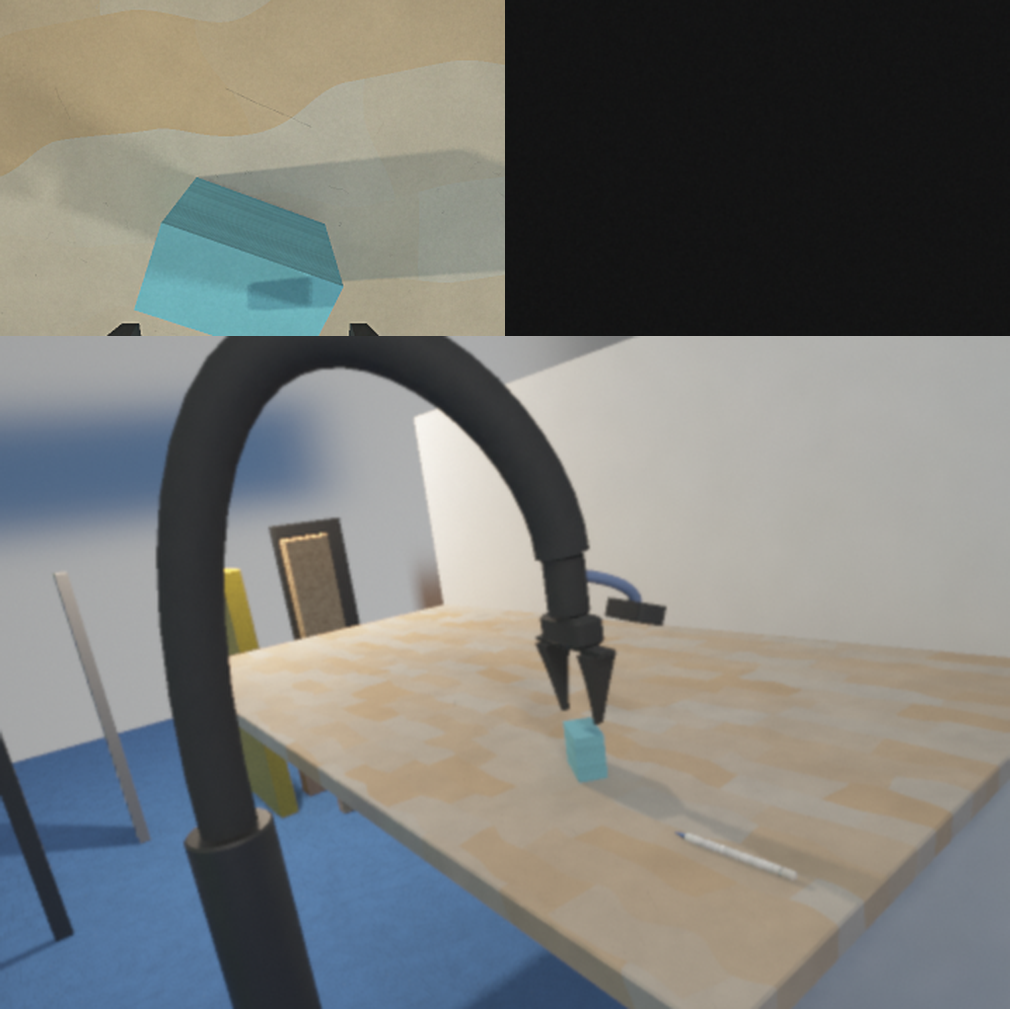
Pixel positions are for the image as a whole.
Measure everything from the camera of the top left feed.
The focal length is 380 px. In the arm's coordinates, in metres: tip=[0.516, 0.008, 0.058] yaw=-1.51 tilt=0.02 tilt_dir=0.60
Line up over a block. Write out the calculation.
Block: pixel (242, 271)
Where the gripper would land: (248, 305)
Error right in the image ≈ -0.002 m
Error up in the image ≈ 0.012 m
Image right, in the arm's axes = (cos(yaw), sin(yaw)) = (cos(-1.51), sin(-1.51)) = (0.061, -0.998)
Image up, in the arm's axes = (-sin(yaw), cos(yaw)) = (0.998, 0.061)
Move = error right × image right + error up × image up = -0.002 × (0.061, -0.998) + 0.012 × (0.998, 0.061) = (0.012, 0.003) m
Goal = tip + move = (0.516, 0.008) + (0.012, 0.003) = (0.528, 0.011) m
Distance to move = √(0.012² + 0.003²) = 0.012 m
Lined up already (within 0.02 m)? 0.012 < 0.02, so yes
